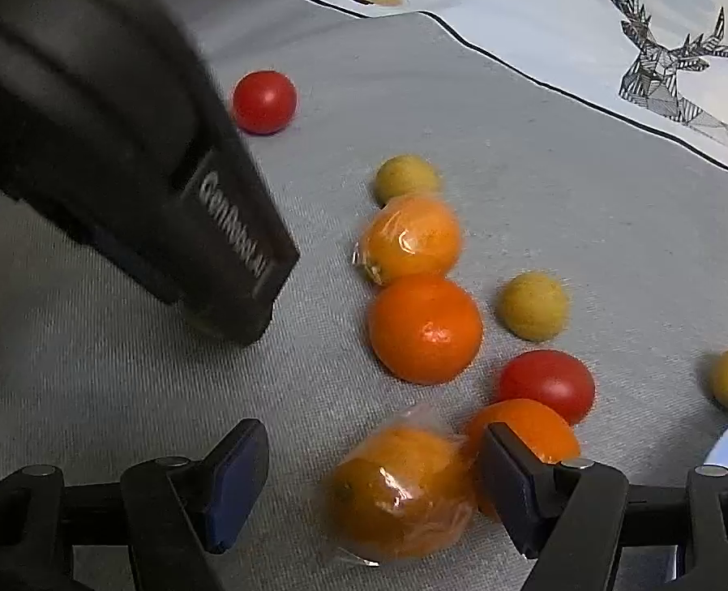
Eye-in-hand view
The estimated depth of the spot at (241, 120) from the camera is 28.1 centimetres.
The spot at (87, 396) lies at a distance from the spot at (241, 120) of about 15.5 centimetres.
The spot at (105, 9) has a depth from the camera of 6.3 centimetres.
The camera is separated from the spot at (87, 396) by 18.5 centimetres.
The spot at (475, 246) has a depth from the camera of 26.1 centimetres.
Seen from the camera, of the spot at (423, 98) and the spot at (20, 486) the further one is the spot at (423, 98).
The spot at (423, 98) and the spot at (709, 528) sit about 29.5 centimetres from each other.
